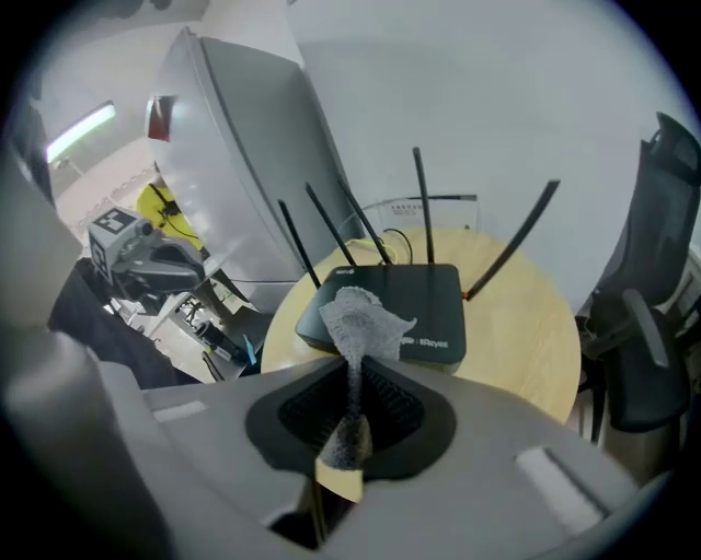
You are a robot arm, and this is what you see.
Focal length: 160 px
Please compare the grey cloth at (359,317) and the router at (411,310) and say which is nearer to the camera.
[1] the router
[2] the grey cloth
2
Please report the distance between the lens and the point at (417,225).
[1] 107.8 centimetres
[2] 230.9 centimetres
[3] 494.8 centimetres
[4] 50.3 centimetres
4
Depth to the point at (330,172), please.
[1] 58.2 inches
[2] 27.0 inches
2
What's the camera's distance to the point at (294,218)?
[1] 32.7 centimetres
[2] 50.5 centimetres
2
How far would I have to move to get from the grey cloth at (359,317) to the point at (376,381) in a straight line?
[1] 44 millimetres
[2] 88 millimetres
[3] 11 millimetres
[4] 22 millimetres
1
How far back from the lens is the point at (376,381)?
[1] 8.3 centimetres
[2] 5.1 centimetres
1
